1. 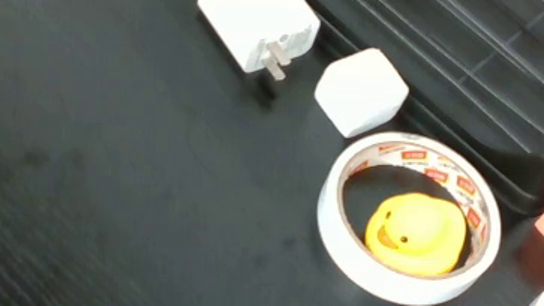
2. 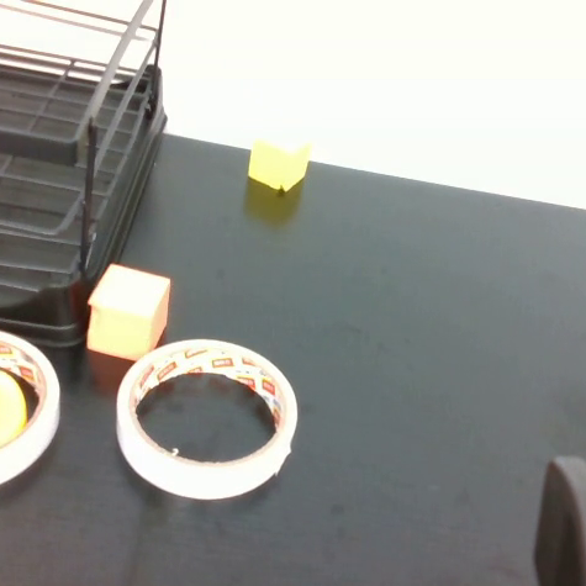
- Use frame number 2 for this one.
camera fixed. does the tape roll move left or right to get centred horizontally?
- Right.
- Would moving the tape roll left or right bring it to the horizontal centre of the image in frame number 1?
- Left.
